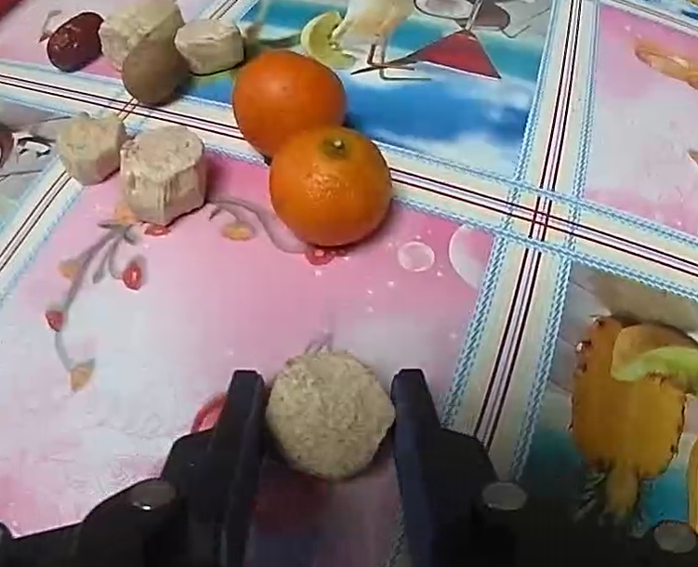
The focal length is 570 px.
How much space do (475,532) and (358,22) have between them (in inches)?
7.83

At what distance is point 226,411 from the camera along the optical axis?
0.349ft

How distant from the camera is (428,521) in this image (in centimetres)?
8.0

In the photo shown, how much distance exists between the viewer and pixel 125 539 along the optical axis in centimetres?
6.9

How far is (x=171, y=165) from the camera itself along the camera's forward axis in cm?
15.1

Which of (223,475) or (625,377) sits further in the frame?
(625,377)

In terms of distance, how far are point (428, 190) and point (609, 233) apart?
0.187ft

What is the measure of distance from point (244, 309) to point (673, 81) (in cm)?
19.3

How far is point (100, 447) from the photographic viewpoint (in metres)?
0.125

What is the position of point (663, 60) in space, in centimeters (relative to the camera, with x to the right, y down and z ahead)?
(13.8, -9.4, 20.8)

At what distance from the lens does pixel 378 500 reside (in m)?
0.120

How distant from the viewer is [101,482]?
12.0 cm

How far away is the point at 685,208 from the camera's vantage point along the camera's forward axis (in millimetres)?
165

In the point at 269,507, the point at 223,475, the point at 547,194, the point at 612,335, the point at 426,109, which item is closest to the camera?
the point at 223,475

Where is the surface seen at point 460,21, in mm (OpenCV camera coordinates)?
(47, -107, 217)

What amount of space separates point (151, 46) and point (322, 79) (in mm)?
72

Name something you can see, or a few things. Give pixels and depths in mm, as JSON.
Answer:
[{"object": "beige puck", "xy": [328, 416], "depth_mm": 116}]

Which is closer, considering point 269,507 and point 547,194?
point 269,507
